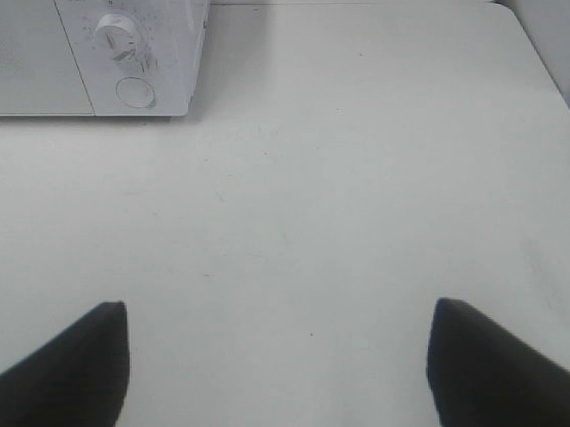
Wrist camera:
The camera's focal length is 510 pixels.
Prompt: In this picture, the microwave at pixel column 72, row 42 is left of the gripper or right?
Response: Left.

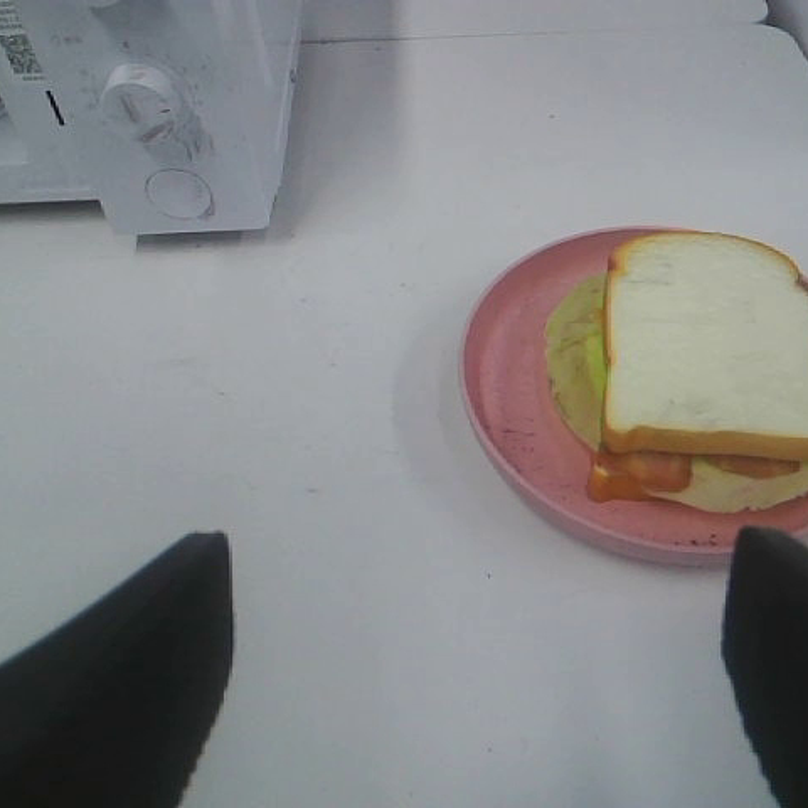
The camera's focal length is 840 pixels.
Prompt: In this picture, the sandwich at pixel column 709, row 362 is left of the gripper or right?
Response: Right.

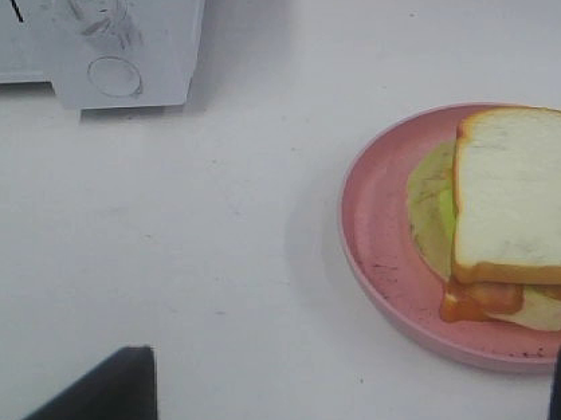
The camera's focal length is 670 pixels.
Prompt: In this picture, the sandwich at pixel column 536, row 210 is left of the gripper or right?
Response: Right.

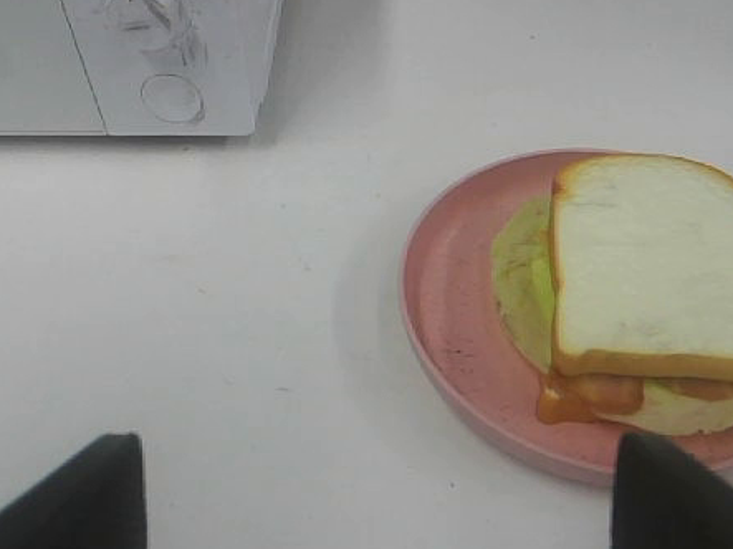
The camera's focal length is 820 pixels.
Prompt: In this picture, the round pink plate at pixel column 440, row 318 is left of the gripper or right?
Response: Right.

